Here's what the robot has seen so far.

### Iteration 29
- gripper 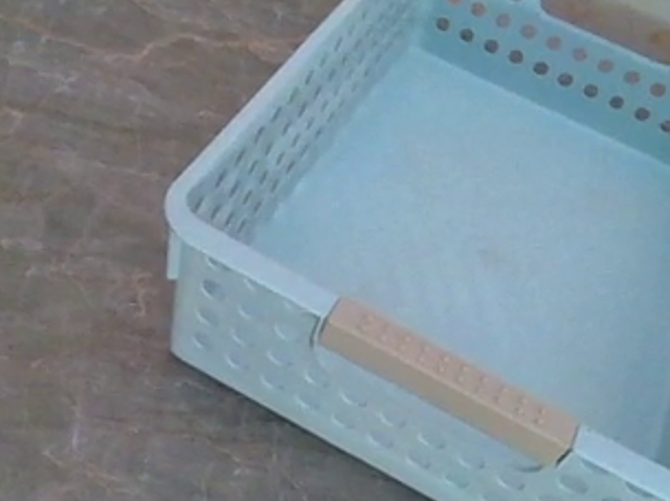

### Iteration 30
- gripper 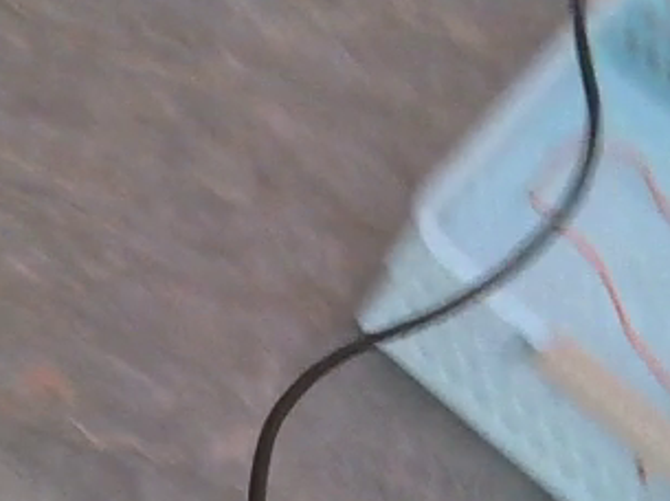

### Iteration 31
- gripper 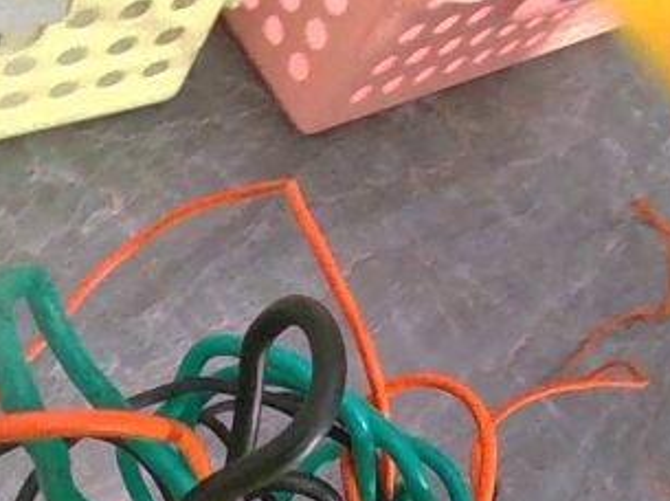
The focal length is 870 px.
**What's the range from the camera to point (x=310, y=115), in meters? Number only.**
0.289

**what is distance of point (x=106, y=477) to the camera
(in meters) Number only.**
0.219

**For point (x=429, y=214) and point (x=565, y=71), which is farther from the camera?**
point (x=565, y=71)

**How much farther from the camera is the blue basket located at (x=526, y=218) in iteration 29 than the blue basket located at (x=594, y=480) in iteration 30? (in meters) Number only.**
0.099

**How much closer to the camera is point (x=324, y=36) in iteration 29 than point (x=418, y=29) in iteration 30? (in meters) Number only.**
0.149

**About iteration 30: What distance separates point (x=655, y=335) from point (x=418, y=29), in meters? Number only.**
0.208

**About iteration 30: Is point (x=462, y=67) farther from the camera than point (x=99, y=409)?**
Yes

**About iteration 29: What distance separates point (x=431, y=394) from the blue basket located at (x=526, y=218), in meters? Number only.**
0.201

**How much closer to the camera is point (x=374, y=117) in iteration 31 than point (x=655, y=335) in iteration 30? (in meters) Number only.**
0.119

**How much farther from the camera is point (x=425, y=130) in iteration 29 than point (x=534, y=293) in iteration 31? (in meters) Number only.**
0.153

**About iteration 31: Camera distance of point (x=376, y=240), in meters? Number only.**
0.294

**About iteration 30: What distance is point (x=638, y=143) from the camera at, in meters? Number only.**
0.513

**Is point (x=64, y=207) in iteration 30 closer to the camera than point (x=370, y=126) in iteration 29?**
Yes

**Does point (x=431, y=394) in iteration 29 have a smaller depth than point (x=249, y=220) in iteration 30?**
Yes

